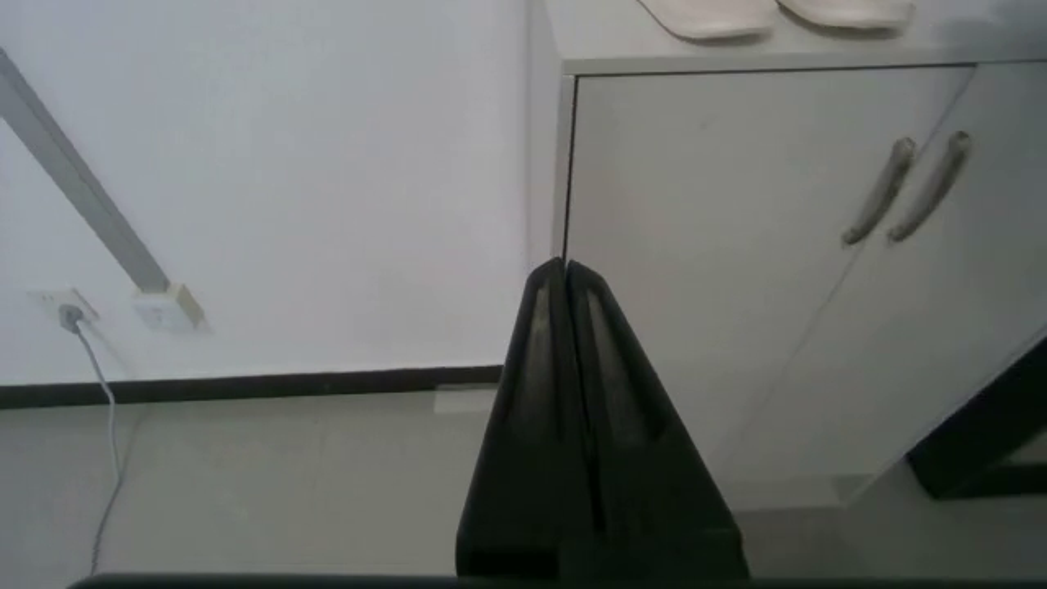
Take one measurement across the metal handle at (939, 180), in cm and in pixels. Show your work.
Actual size ≈ 8.2 cm
Opposite edges: (900, 241), (969, 135)
Size in the image = √((969 - 900)² + (241 - 135)²) = 126 px
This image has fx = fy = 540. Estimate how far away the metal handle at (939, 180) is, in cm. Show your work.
Depth = focal length × actual size / size in the image = 540 × 8.2 / 126 = 35.1 cm
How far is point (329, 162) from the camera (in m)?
0.619
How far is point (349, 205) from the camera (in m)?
0.663
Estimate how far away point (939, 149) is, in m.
0.351
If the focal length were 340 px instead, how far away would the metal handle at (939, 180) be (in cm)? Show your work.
Depth = focal length × actual size / size in the image = 340 × 8.2 / 126 = 22.1 cm
